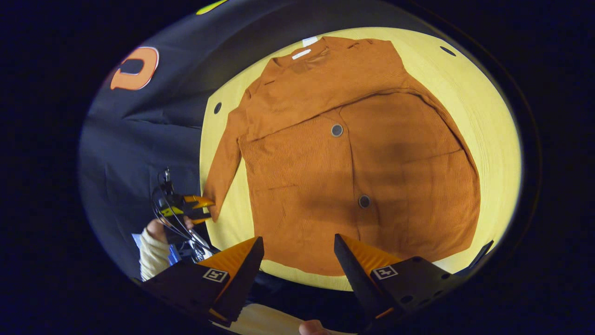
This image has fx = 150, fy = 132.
Not the pixel distance, the real one: how far is point (x=389, y=243) from point (x=389, y=79), in cm? Approx. 31.0 cm.
Range to point (x=389, y=79), in cm? Approx. 17.4 cm.
does the camera sit more than 30 cm from point (x=349, y=83)
Answer yes or no. No.
Point (x=334, y=275) or point (x=398, y=190), which one's closer? Point (x=398, y=190).
Would you say point (x=348, y=175) or point (x=208, y=237) is farther from the camera? Point (x=208, y=237).
Distance of point (x=389, y=243) from the lens, in cm? Approx. 18.0 cm.
